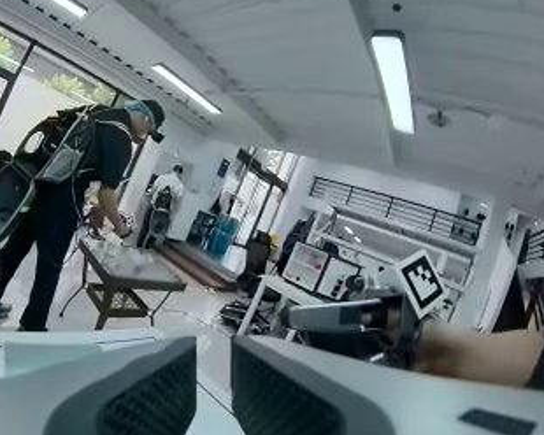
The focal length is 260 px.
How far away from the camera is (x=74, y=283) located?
1956 mm

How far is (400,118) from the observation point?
2167mm

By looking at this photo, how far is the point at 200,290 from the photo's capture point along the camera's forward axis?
347.1cm

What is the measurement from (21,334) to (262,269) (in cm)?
302.9

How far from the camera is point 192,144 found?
4.48 meters

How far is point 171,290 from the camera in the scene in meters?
1.55

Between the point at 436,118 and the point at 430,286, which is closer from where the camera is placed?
the point at 430,286

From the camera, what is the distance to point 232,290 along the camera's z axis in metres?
3.92

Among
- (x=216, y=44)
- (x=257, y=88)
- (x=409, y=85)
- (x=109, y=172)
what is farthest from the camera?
(x=257, y=88)

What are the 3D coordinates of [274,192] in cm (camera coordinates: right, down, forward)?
(5.1, -43.5, 454.6)

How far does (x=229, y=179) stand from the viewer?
4.52 m

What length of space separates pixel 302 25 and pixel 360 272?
7.694ft

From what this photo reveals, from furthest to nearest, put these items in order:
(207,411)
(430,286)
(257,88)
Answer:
(257,88) → (207,411) → (430,286)

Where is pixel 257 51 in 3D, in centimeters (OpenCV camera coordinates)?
(-9.4, -174.0, 251.5)

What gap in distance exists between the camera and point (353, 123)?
10.649 feet

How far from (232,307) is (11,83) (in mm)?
4402

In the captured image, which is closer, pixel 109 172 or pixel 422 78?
pixel 109 172

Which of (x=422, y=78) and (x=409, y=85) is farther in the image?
(x=422, y=78)

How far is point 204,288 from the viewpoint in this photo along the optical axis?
3.61 meters

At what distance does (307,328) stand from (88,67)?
185.50 inches

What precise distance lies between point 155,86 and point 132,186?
5.910ft

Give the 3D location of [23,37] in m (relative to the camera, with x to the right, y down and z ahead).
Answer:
(-3.323, -2.600, 2.202)

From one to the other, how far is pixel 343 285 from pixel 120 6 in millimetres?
3482
